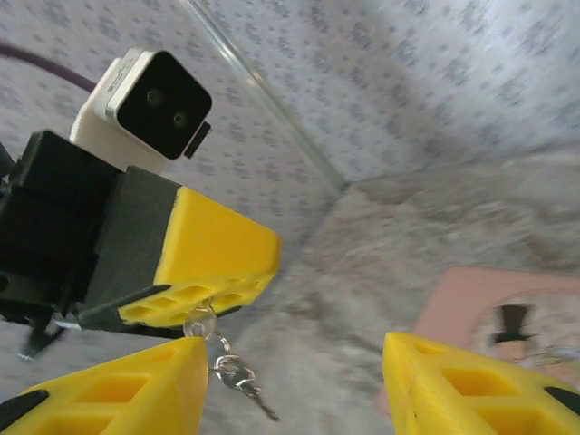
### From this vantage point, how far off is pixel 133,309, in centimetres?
~12.8 cm

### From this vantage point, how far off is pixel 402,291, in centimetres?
~53.2 cm

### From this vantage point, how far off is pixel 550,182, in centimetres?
~49.2 cm

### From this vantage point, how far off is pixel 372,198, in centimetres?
~79.1 cm

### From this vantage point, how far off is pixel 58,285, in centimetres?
~13.6 cm

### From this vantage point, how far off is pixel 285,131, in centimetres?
~89.0 cm

